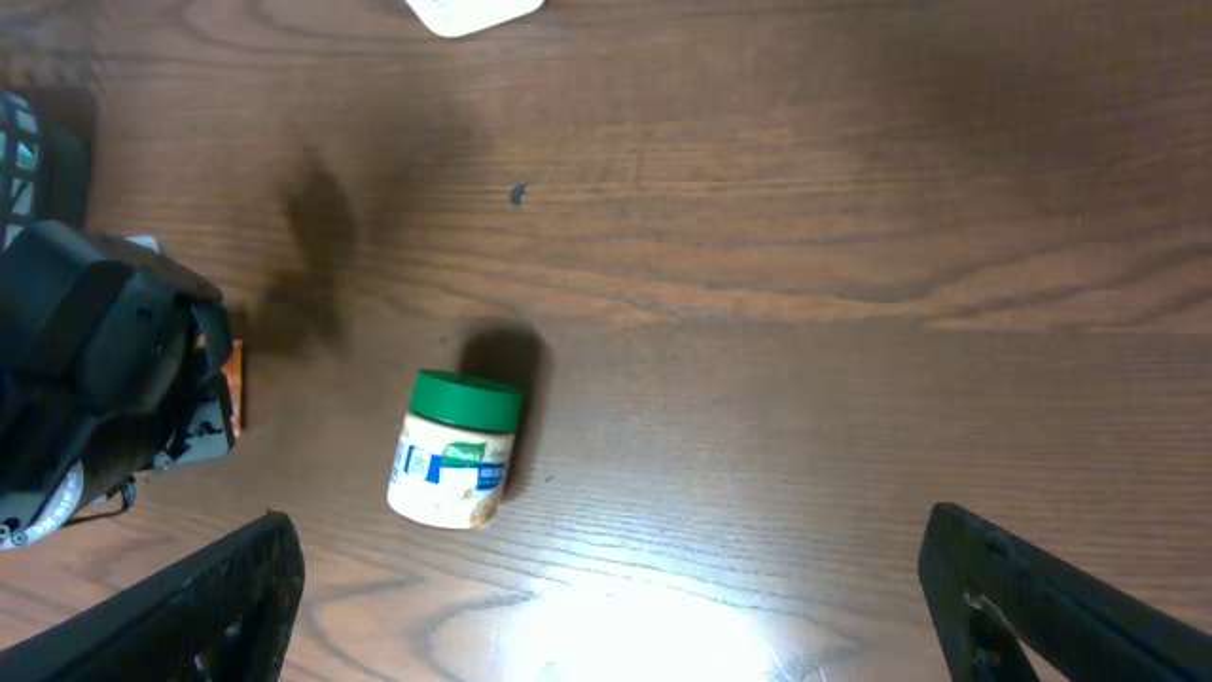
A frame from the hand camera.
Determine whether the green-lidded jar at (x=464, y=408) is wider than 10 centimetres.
No.
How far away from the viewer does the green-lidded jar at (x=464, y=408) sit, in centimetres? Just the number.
35.0
